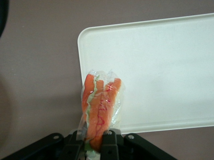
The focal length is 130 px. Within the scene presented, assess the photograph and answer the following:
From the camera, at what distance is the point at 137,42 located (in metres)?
0.31

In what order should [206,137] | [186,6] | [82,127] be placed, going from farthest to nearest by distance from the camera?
1. [206,137]
2. [186,6]
3. [82,127]

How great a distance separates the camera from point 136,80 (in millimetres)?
319

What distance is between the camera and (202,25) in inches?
11.99

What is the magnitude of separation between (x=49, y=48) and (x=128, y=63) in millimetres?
201

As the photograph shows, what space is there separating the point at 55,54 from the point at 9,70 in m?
0.13

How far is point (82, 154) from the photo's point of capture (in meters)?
0.10

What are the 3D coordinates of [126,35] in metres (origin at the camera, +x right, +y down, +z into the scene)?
(0.045, -0.111, 0.311)

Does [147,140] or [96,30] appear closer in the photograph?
[96,30]

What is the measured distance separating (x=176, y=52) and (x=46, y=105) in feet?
1.16

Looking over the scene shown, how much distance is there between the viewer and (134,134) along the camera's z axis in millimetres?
111

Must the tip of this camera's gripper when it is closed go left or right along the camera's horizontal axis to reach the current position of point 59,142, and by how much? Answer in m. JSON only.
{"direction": "left", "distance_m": 0.027}

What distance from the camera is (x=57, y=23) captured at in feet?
1.04

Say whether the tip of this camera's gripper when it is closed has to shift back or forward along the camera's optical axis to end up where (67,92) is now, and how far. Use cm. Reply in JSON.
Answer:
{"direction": "forward", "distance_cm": 16.7}

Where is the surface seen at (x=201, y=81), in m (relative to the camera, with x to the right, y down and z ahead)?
(0.229, -0.001, 0.315)

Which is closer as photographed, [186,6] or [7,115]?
[186,6]

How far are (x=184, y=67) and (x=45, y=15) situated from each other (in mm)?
361

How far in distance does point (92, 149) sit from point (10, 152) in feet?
1.21

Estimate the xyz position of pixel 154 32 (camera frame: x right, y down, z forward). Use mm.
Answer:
(110, -119, 309)

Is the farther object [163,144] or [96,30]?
[163,144]

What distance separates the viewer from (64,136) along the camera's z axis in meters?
0.34

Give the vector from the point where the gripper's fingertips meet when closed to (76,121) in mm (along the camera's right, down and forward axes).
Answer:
(-70, 52, 173)

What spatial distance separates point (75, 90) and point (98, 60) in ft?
0.31

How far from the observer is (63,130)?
1.114ft

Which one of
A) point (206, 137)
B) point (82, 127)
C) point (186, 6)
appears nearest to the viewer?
point (82, 127)

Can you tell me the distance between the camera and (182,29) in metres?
0.31

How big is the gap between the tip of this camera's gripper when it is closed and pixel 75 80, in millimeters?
186
